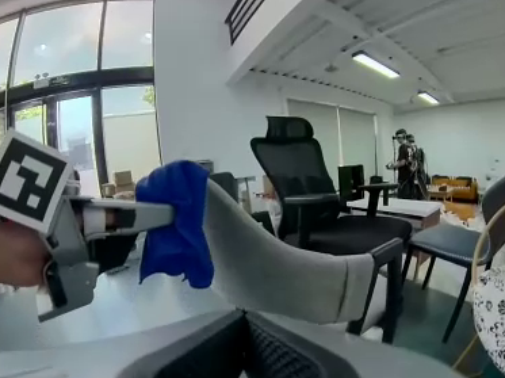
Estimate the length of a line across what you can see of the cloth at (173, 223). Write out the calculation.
Real size ≈ 14.6 cm
Edges: (171, 163), (176, 276)
Size in the image = √((176 - 171)² + (276 - 163)²) = 113 px
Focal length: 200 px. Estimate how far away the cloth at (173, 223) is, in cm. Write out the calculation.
Depth = focal length × real size / size in the image = 200 × 14.6 / 113 = 25.8 cm
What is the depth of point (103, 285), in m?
1.54
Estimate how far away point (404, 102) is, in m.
4.24
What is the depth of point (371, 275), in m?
0.29
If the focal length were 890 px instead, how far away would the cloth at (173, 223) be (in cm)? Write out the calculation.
Depth = focal length × real size / size in the image = 890 × 14.6 / 113 = 115.0 cm
